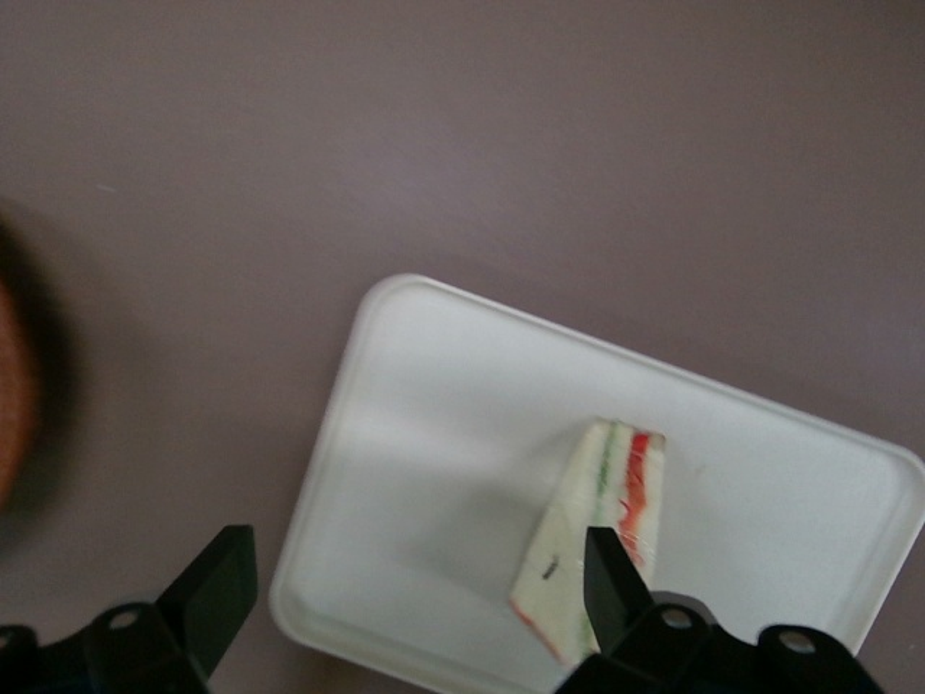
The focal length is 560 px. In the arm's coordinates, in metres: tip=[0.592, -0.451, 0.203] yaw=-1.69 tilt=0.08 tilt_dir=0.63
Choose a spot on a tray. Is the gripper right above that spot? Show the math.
Tray: pixel (434, 407)
Where the gripper would land: (463, 403)
Gap right in the picture ≈ -0.019 m
Gap up in the picture ≈ -0.001 m
Picture right, in the arm's axes = (cos(yaw), sin(yaw)) = (cos(-1.69), sin(-1.69)) = (-0.119, -0.993)
Picture up, in the arm's axes = (-sin(yaw), cos(yaw)) = (0.993, -0.119)
Move = gap right × picture right + gap up × picture up = -0.019 × (-0.119, -0.993) + (-0.001) × (0.993, -0.119) = (0.001, 0.019) m
New position = tip + move = (0.592, -0.451) + (0.001, 0.019) = (0.593, -0.432) m
Length of the move = √(0.001² + 0.019²) = 0.019 m
Lined up (within 0.02 m)? 0.019 < 0.02, so yes
